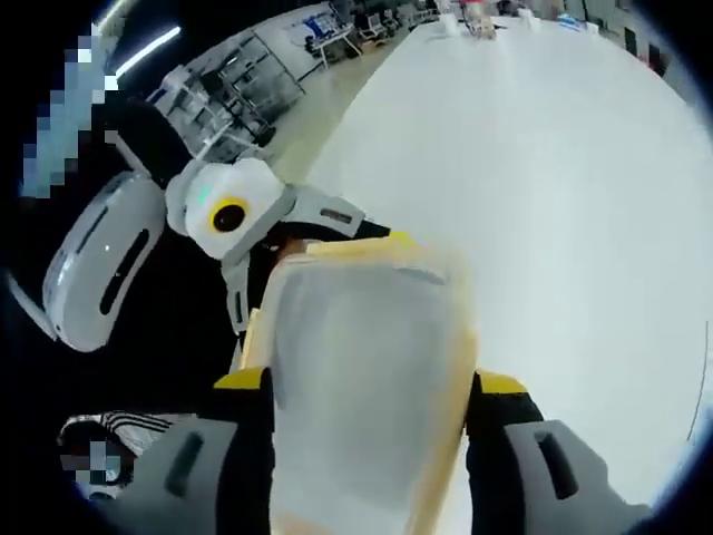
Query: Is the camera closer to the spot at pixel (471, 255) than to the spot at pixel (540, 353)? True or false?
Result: False.
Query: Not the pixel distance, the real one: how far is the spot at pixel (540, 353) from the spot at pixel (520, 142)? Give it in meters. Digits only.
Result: 0.234
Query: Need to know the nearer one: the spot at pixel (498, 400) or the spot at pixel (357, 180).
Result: spot at pixel (498, 400)
